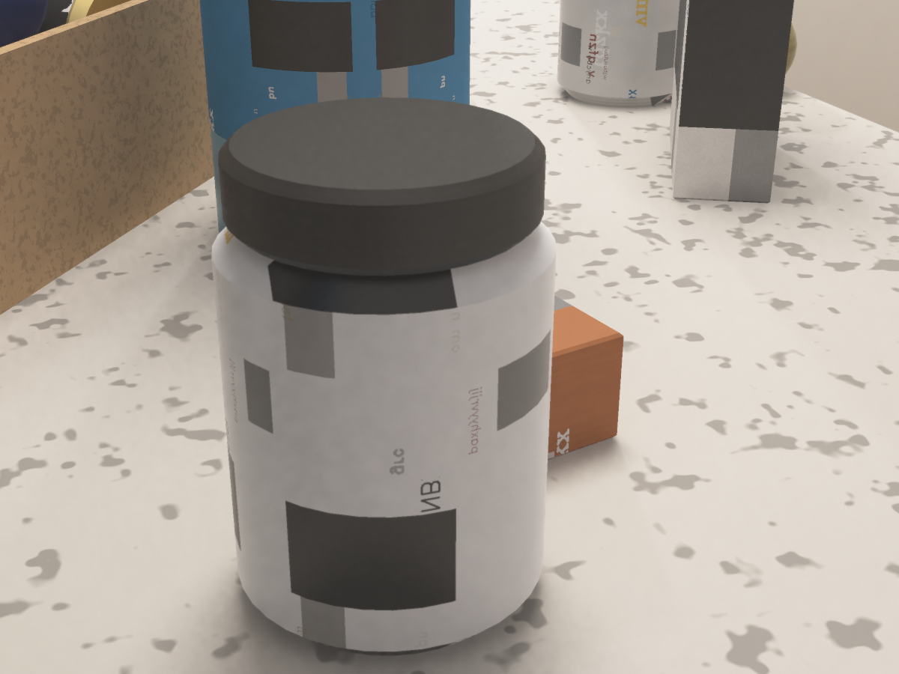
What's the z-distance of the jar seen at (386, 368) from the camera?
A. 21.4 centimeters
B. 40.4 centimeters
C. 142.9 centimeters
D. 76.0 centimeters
A

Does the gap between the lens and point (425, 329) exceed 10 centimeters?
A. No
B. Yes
B

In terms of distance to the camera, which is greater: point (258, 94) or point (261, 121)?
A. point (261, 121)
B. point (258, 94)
B

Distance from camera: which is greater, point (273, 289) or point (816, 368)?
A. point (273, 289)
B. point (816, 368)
B

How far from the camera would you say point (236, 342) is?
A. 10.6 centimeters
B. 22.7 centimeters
B

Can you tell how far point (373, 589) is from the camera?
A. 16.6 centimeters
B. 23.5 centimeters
B

